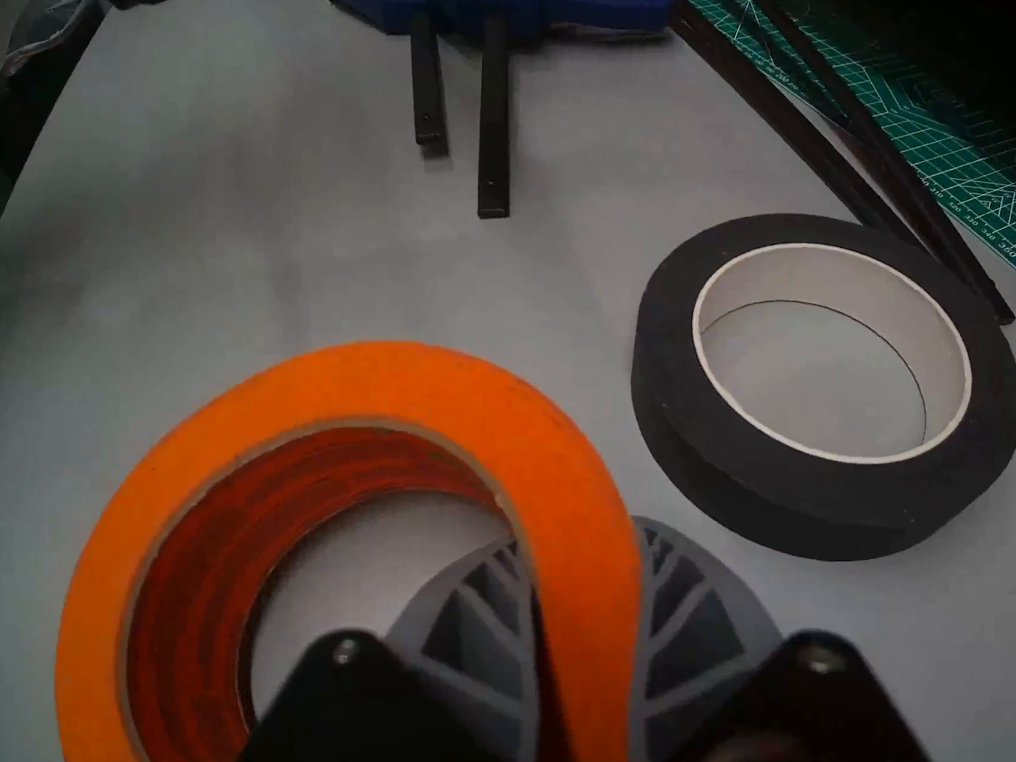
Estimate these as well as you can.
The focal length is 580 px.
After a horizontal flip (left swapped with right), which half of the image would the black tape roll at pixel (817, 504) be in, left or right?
left

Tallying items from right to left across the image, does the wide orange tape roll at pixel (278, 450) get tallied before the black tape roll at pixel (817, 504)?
no

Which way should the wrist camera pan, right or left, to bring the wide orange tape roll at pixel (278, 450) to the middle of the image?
left

